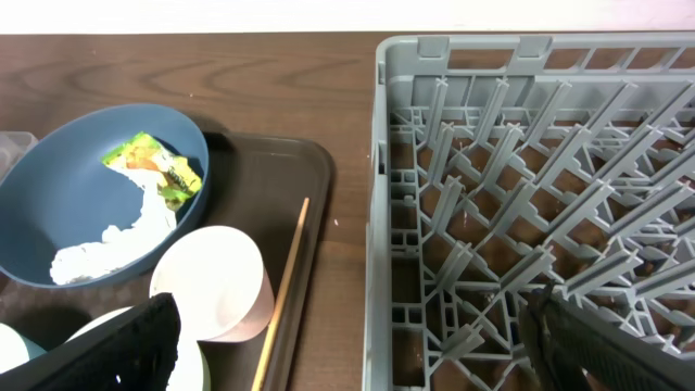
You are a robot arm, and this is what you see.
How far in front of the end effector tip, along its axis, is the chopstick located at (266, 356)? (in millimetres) Approx. 129 mm.
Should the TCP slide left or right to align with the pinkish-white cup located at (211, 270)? Left.
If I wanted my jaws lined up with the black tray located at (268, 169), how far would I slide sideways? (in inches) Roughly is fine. 3 in to the left.
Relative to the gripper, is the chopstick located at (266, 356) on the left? Yes.
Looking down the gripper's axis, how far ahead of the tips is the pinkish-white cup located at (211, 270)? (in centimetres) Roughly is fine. Approx. 12 cm.
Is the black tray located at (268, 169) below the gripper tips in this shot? No.
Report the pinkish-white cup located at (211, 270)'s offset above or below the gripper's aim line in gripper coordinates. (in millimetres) 76 mm down.
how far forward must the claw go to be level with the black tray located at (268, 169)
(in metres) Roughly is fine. Approx. 0.29 m.
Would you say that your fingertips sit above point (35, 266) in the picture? No.
